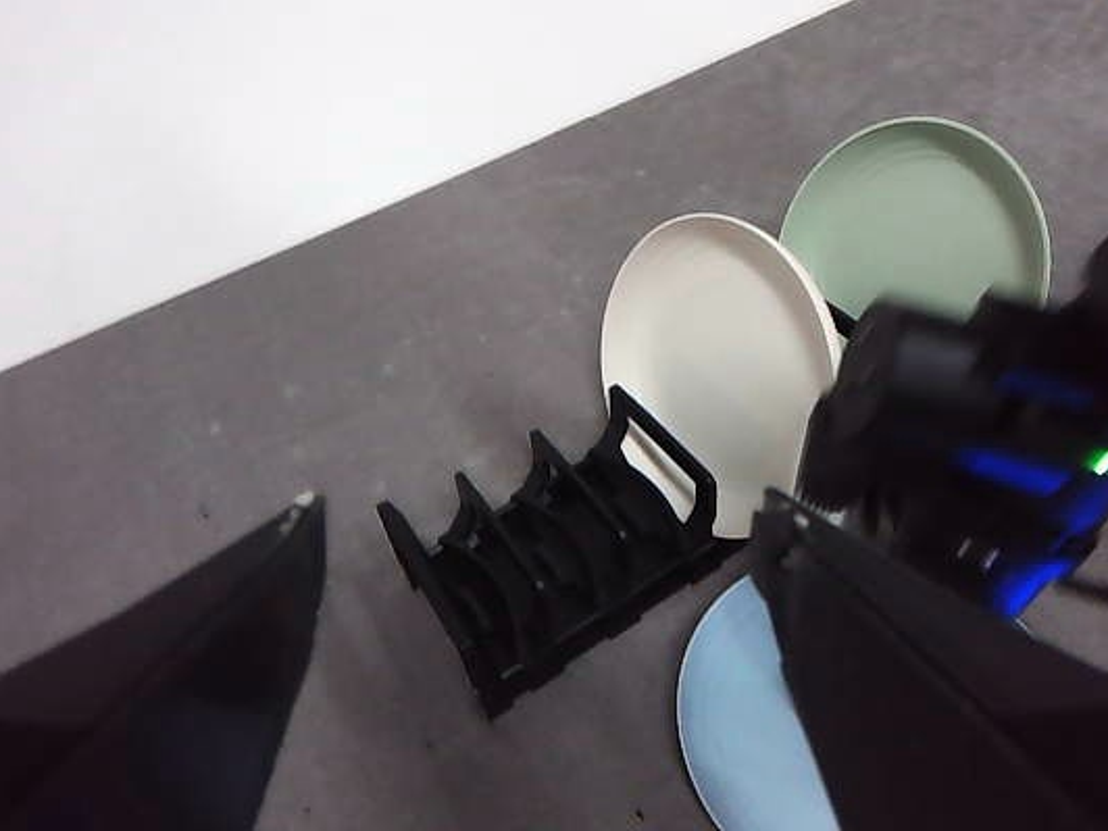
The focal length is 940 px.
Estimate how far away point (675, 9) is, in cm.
99.3
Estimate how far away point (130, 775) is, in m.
0.081
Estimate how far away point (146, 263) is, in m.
0.866
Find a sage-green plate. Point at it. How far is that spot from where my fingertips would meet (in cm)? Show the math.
Where the fingertips would meet: pixel (542, 523), depth ≈ 13.3 cm
Sage-green plate: pixel (917, 211), depth ≈ 63.6 cm
Ahead = object depth − fingertip depth = 63.6 − 13.3 = 50.3 cm
Right of the fingertips ≈ 25.1 cm
Down from the fingertips ≈ -10.8 cm
Distance = √(ahead² + right² + down²) = √(50.3² + 25.1² + (-10.8)²) = 57.2 cm
